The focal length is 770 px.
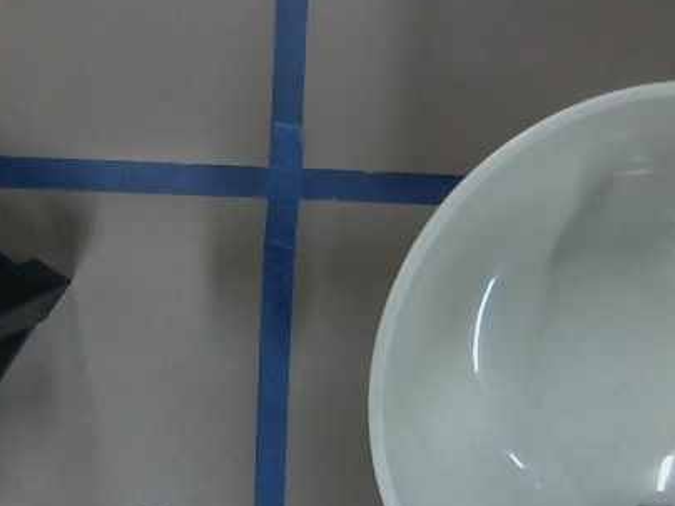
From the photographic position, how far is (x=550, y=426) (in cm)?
24.7

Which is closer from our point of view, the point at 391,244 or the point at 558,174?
the point at 558,174

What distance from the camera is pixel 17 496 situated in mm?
249

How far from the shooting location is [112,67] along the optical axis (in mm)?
235

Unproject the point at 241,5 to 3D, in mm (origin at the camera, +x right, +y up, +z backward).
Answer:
(-29, 75, -234)

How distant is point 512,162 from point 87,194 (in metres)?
0.132

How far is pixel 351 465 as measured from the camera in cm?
25.0

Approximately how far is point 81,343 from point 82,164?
2.21 inches

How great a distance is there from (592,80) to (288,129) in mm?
95

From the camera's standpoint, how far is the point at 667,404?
0.807 ft

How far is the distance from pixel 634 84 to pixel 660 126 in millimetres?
53

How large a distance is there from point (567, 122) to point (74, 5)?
149 millimetres

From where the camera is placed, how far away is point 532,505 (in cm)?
23.5

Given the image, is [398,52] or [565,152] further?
[398,52]

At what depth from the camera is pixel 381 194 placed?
0.787ft

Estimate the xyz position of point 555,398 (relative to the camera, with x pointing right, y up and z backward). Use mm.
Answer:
(70, -46, -248)

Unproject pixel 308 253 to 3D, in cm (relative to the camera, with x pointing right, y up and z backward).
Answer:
(-0.9, 0.0, -24.2)

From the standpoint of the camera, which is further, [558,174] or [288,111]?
[288,111]

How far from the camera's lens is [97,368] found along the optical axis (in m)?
0.245

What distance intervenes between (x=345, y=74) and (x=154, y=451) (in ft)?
0.439

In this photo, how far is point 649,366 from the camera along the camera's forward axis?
0.246 meters
